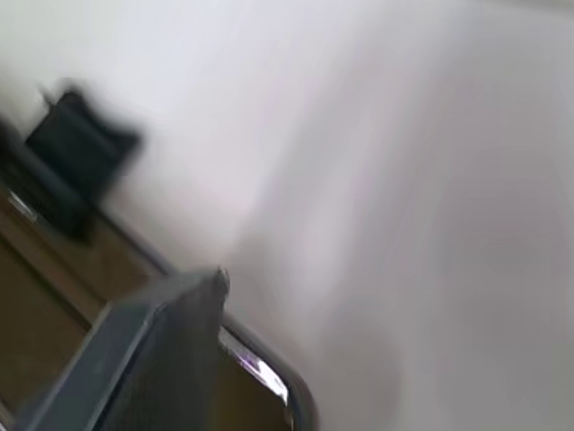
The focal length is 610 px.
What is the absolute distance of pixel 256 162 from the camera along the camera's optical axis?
15.2cm

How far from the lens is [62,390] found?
65mm

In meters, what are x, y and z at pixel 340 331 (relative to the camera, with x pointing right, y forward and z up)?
(0.011, 0.128, -0.025)

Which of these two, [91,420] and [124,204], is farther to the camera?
[124,204]

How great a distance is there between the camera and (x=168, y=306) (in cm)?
7.7

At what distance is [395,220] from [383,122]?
2.6 cm

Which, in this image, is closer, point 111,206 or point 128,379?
point 128,379

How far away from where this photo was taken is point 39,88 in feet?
0.597

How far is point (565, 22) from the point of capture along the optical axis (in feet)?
0.463

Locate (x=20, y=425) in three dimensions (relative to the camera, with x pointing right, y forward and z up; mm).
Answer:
(-27, 62, -21)

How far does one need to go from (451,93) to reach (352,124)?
0.025 meters

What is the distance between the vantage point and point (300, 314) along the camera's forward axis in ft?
0.434

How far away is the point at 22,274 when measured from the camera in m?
0.156

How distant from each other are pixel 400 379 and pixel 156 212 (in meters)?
0.074

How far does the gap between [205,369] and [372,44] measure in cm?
9.9

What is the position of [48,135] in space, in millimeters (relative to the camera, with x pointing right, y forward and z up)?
(-64, 172, 21)

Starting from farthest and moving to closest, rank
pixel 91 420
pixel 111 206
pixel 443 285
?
1. pixel 111 206
2. pixel 443 285
3. pixel 91 420

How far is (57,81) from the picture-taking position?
181 millimetres

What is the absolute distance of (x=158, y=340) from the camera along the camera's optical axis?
0.073m

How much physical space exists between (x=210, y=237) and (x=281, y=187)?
0.021 m

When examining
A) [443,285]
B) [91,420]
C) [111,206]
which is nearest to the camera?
[91,420]

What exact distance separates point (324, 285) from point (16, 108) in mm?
108

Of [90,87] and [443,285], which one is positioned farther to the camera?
[90,87]
